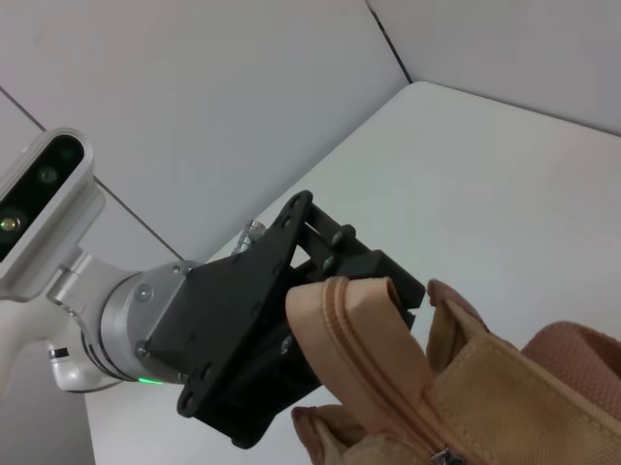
- The point at (36, 74) or the point at (35, 385), farther from camera?
= point at (35, 385)
- how far the point at (222, 97) from the point at (429, 137)
I need it in inches. Roughly is fine. Just the number.
= 10
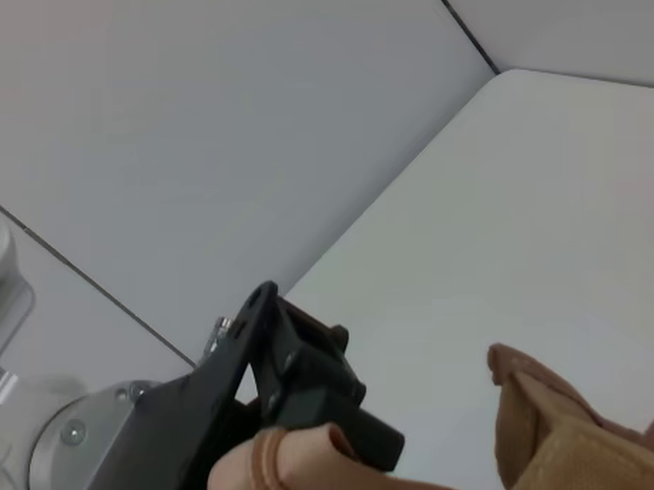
- The point at (583, 191) or the point at (29, 231), farther from camera?
= point at (29, 231)
- how far the point at (374, 325) from the point at (32, 472)
I need it in inches. Roughly is fine. Just the number.
= 16
